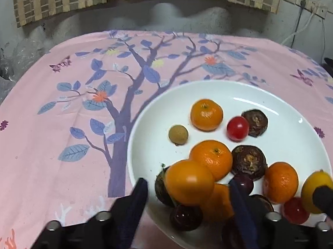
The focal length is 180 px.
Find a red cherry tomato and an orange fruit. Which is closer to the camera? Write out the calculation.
Red cherry tomato: at (237, 128), depth ~ 21.6 cm
Orange fruit: at (189, 186), depth ~ 13.2 cm
Compare the depths: 13.2 < 21.6
Answer: orange fruit
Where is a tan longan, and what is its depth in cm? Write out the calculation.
Location: (178, 135)
Edge pixels: (167, 135), (188, 135)
Span in pixels = 188 - 167 = 21 px
Physical span ~ 2.5 cm
Depth = focal length * physical span / span in pixels = 180 * 2.5 / 21 = 21.4 cm
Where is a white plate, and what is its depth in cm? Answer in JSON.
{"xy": [303, 132], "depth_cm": 23.0}
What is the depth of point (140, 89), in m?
0.29
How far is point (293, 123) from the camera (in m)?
0.24
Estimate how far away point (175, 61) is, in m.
0.34
